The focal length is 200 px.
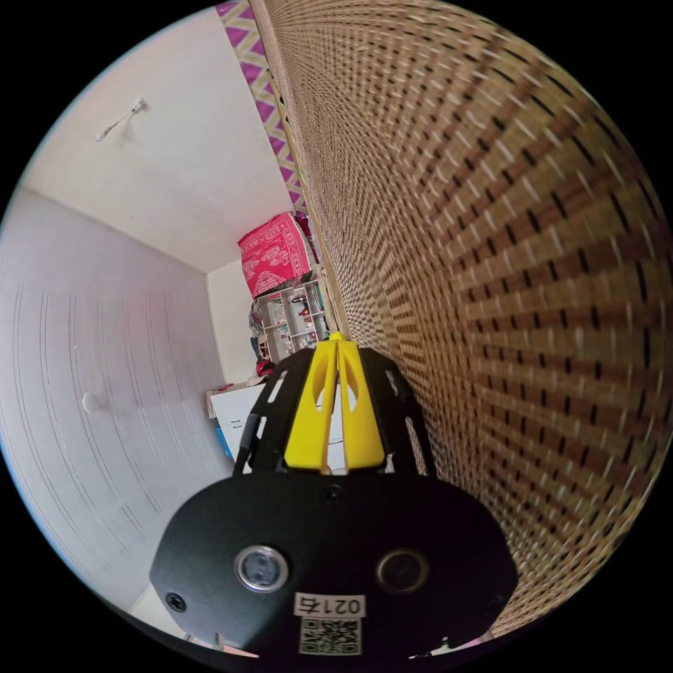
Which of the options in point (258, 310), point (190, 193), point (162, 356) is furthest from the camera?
point (258, 310)

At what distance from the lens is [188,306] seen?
2.909 metres

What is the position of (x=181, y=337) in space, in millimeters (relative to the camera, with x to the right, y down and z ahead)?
(-2587, -111, 2651)

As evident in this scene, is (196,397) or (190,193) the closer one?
(190,193)

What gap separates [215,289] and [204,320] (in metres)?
0.680

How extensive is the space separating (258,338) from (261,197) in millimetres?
2255

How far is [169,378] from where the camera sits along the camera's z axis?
224.6 centimetres

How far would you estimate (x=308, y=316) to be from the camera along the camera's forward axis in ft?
10.578

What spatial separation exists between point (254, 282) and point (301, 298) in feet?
2.754

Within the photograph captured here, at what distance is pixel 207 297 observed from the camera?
3.501m

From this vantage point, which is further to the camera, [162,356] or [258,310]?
[258,310]

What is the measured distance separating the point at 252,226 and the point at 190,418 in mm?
3166

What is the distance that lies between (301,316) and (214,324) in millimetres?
1925

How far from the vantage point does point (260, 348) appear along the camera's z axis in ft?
10.975

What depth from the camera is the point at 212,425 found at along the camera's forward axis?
2909 millimetres

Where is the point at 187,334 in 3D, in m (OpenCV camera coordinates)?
(-2.591, -0.175, 2.816)

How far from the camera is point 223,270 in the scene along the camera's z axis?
11.475 ft

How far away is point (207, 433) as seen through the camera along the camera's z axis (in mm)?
2727

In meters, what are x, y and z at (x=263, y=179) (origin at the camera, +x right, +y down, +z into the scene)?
(-0.913, -1.963, 1.799)

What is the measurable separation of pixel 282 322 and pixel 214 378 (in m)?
1.713

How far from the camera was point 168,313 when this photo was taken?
241.2cm

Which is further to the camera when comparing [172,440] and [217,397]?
[217,397]

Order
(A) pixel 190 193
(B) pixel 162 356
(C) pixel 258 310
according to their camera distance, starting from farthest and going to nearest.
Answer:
1. (C) pixel 258 310
2. (B) pixel 162 356
3. (A) pixel 190 193
